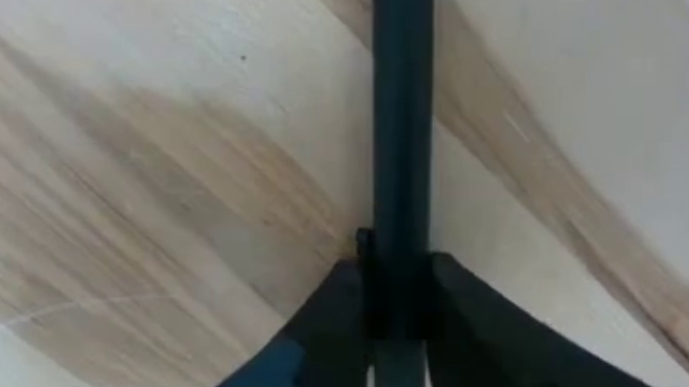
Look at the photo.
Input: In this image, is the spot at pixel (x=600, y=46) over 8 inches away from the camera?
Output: no
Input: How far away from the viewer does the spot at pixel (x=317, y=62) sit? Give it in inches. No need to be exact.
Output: 4 inches
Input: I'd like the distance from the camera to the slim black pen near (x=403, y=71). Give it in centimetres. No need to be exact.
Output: 9 centimetres
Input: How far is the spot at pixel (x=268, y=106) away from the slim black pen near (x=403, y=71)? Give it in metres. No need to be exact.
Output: 0.02 metres
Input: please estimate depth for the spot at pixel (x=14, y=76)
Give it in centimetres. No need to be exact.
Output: 9 centimetres
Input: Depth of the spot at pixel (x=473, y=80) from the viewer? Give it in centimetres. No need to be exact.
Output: 9 centimetres
